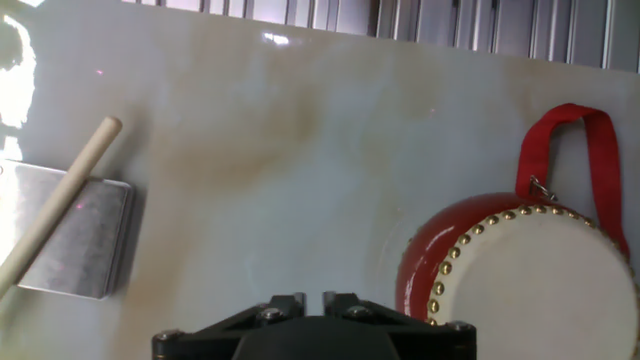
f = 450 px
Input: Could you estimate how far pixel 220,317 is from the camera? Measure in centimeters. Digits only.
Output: 41.4
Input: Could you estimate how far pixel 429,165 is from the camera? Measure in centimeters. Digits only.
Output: 43.4
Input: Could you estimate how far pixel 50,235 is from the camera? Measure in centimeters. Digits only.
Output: 38.3
